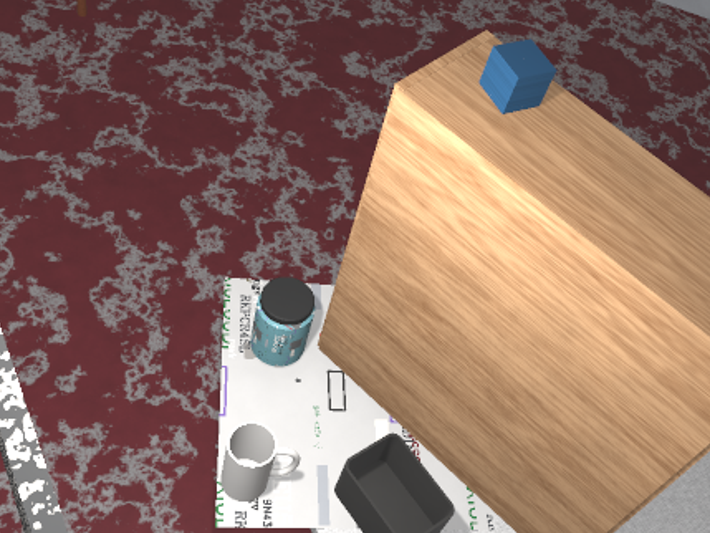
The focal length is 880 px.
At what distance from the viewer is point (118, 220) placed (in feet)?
7.733

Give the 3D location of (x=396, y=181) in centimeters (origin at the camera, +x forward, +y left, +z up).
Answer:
(104.9, -4.9, 10.1)

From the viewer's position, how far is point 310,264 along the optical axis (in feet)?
7.856

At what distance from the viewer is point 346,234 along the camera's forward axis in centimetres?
248.3

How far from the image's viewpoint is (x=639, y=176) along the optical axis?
3.156ft

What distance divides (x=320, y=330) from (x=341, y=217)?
1.135m

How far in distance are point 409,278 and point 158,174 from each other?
1.510 metres

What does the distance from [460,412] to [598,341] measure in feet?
0.999

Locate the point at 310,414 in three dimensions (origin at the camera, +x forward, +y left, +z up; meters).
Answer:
(1.313, 0.067, -0.221)

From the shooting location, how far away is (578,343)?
972 mm

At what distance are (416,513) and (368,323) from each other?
281mm

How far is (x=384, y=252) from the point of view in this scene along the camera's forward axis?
1136 millimetres

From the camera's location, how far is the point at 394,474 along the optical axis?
1276 millimetres

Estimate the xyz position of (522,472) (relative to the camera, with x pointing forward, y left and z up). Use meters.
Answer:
(1.173, -0.226, -0.278)

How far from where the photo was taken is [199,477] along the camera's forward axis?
1968 mm

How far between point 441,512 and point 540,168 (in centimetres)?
52.5

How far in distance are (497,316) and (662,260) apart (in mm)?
222

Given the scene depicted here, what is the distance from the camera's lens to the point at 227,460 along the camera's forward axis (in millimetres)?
1148
